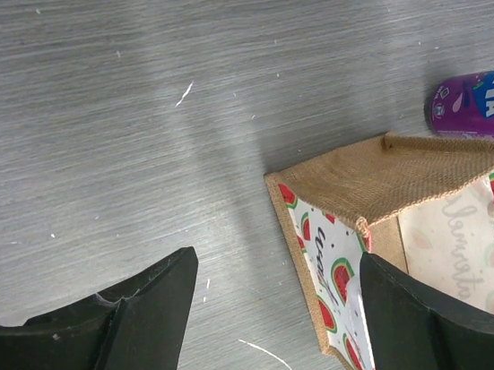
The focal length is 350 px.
L/R of the canvas bag near x=406, y=201 w.r.t. gripper: right
fingertips to the canvas bag near x=406, y=201 along approach axis: 2.4in
